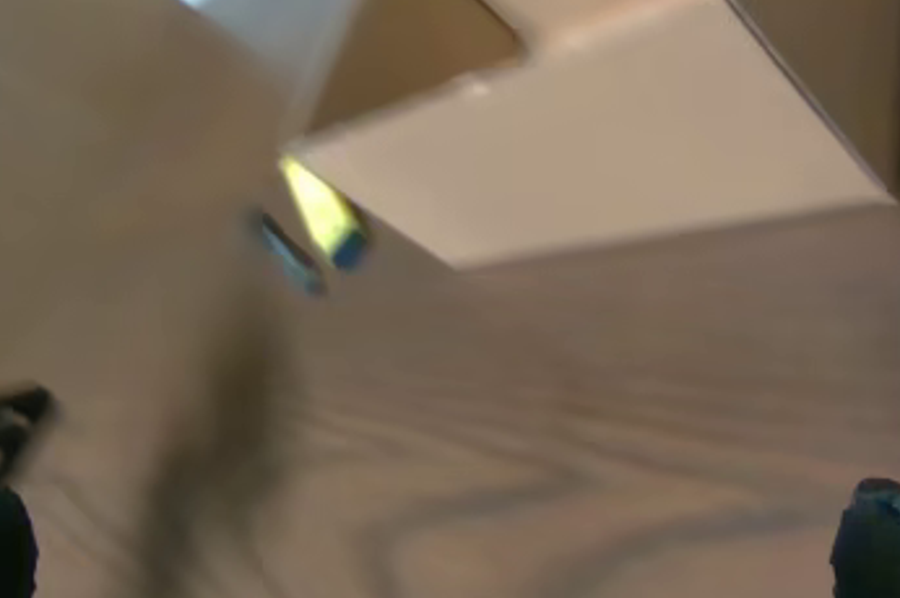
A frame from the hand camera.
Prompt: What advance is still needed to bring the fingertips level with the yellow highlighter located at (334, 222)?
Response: ~35.3 cm.

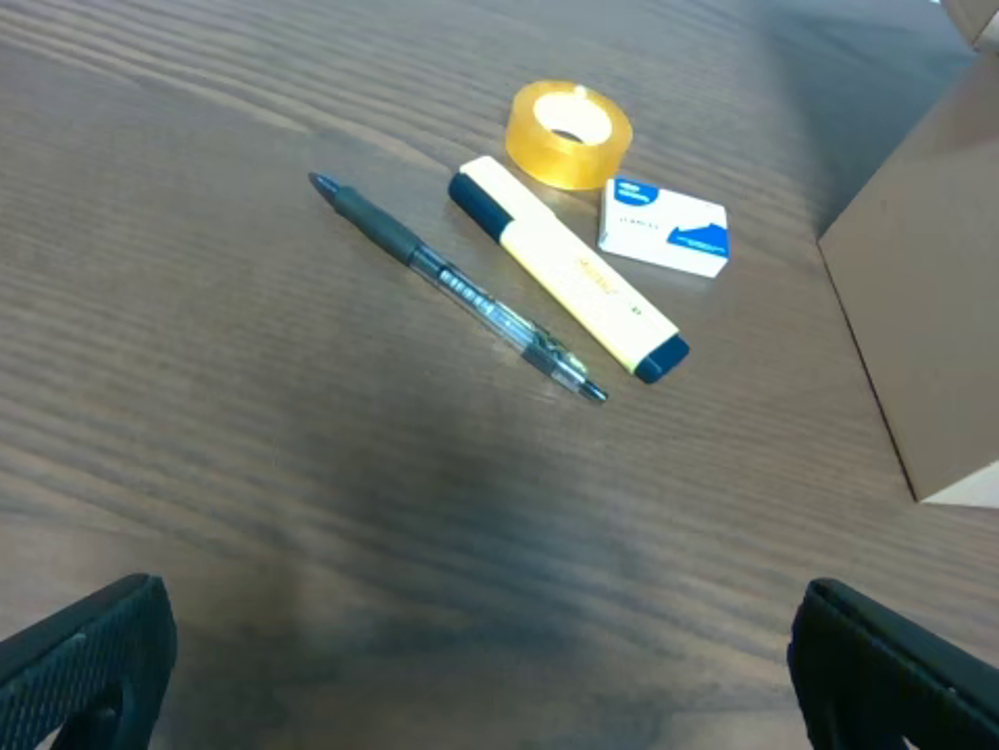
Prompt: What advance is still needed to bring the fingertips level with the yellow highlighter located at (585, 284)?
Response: ~17.3 cm.

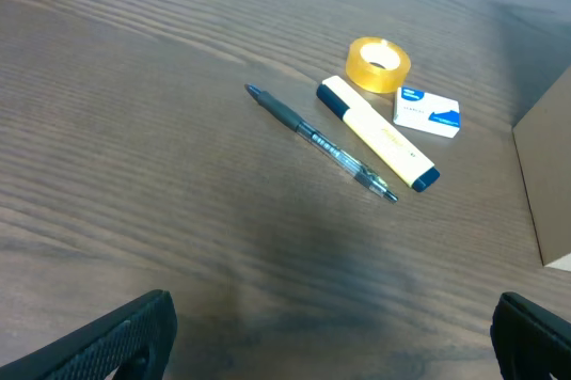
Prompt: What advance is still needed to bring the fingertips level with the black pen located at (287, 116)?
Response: ~18.1 cm.

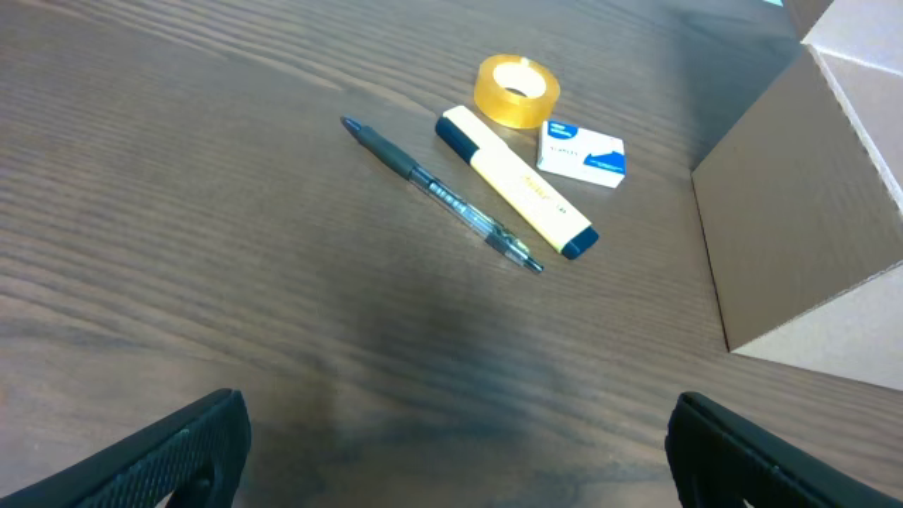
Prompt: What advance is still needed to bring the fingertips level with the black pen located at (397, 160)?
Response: ~18.1 cm.

